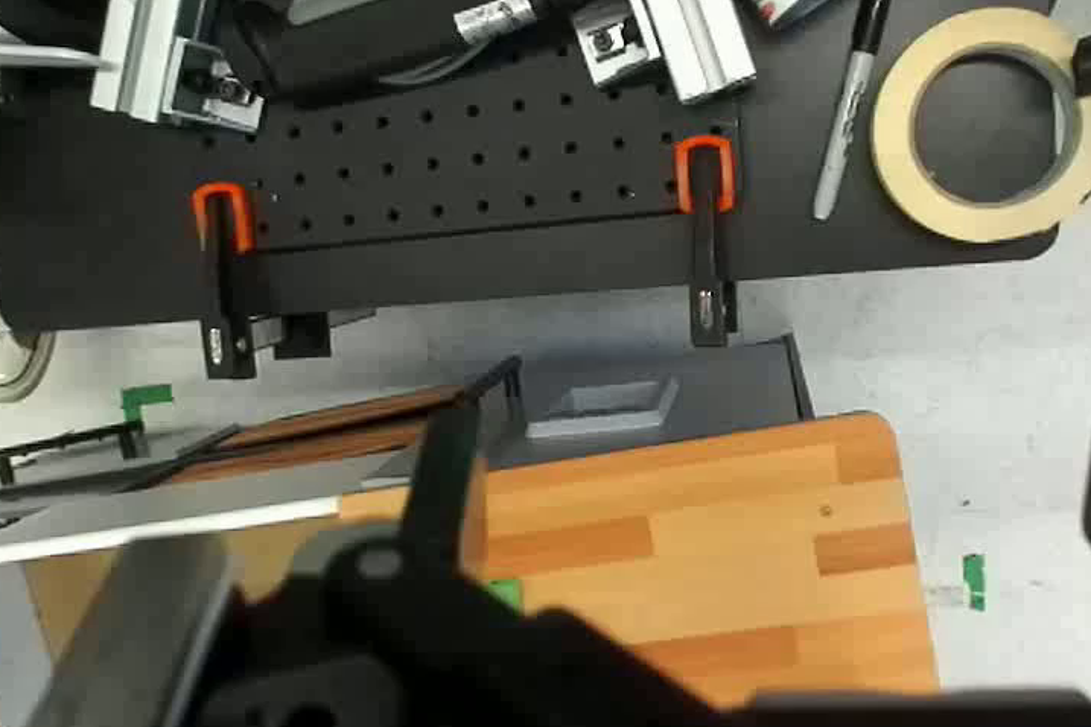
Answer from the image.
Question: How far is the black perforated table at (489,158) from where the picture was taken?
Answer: Estimated at 58.5 centimetres.

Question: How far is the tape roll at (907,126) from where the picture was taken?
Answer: Estimated at 53.7 centimetres.

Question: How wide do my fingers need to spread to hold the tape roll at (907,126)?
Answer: Approximately 10.8 centimetres.

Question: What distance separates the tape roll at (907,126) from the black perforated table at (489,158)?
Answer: It's about 21.2 centimetres.

